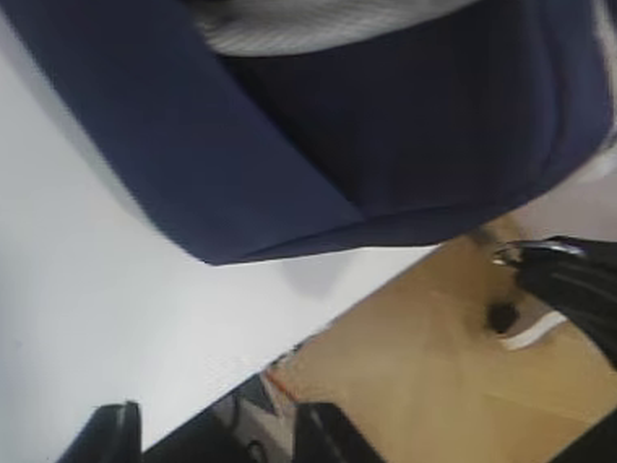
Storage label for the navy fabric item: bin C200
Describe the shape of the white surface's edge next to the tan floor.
The edge is straight and runs diagonally.
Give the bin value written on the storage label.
C200
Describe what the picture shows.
A dark navy fabric item with a grey piece at the top rests on a white surface, with a tan floor and some dark, blurry objects beyond the edge.
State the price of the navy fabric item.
I can't tell its price from the photo.
Test item: indicate whether the point seen at column 333, row 132 is located left or right of the gripper.
right
What forward advance puts the fingertips level with the point seen at column 333, row 132, in mm?
133
